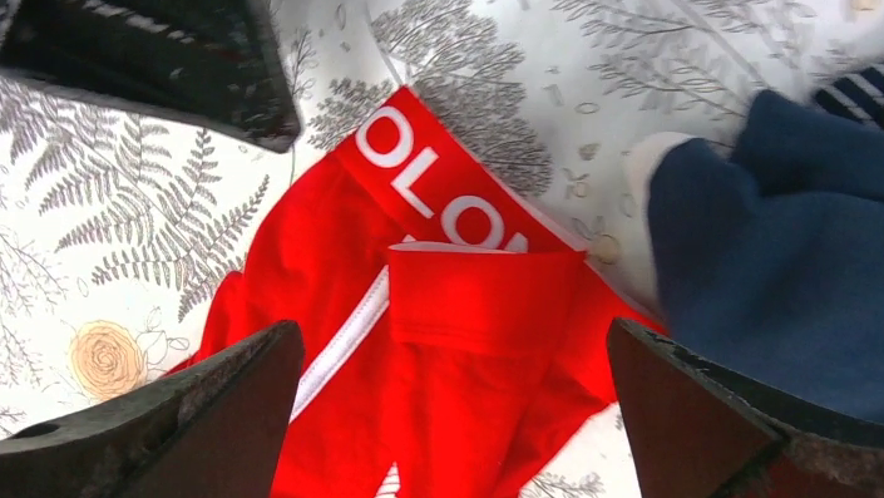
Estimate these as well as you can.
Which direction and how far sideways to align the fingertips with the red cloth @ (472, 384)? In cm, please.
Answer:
right: 0.6
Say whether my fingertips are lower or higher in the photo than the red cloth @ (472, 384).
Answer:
higher
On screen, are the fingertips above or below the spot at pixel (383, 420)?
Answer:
above
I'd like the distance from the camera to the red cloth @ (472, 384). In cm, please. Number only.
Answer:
18.6
